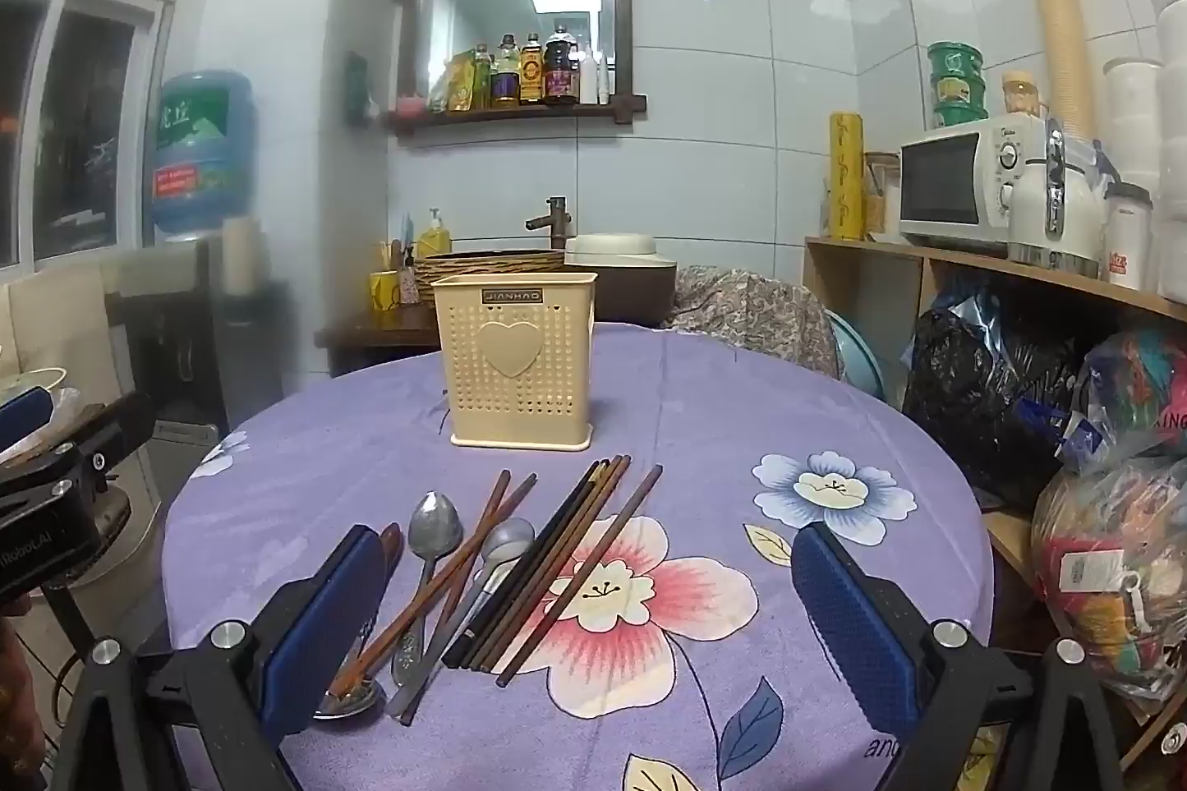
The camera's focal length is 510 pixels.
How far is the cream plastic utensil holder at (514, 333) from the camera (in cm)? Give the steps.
Real span ≈ 15.9 cm
Opposite edges: (511, 447), (514, 273)
Span in the image = √((514 - 511)² + (447 - 273)²) = 174 px
Distance from the camera = focal length · real span / span in the image = 510 · 15.9 / 174 = 46.6 cm
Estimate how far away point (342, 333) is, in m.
1.048
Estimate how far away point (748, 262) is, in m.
1.423
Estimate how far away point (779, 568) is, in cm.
28.5
